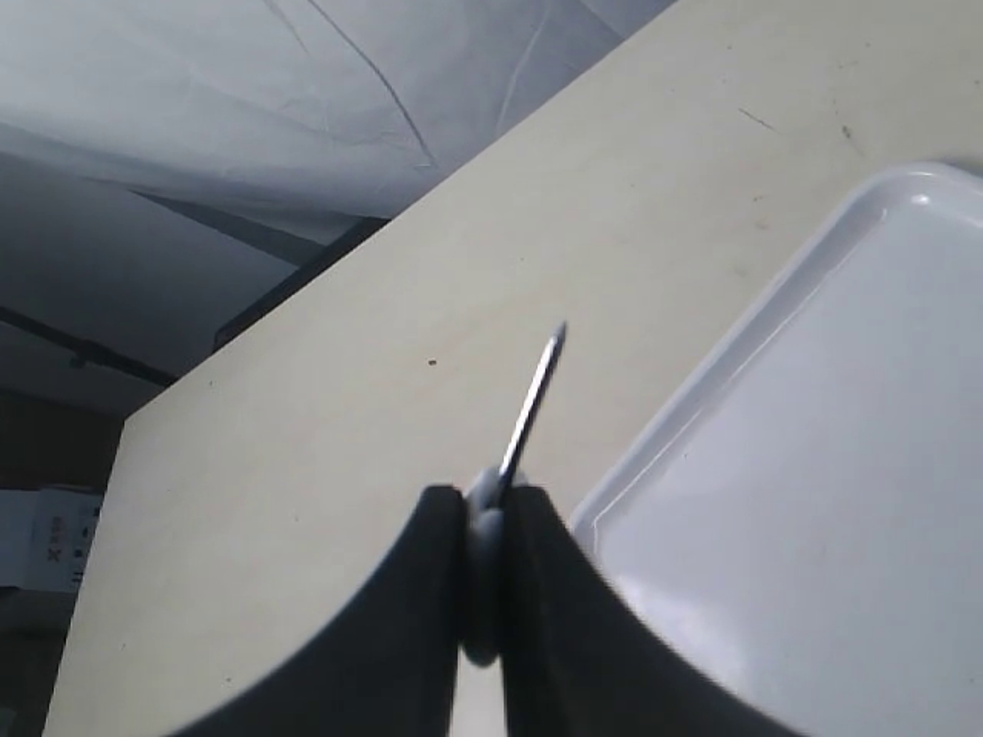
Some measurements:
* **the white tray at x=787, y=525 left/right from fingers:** right 13 centimeters
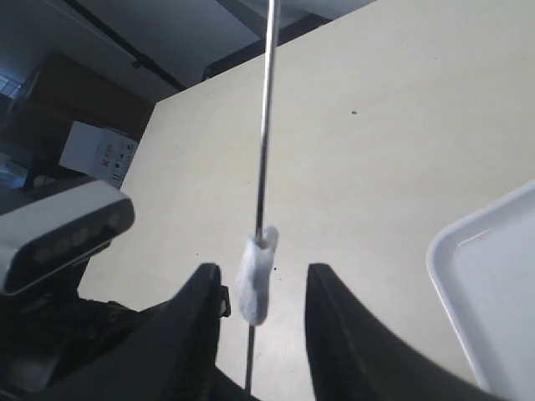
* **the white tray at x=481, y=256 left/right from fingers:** right 17 centimeters
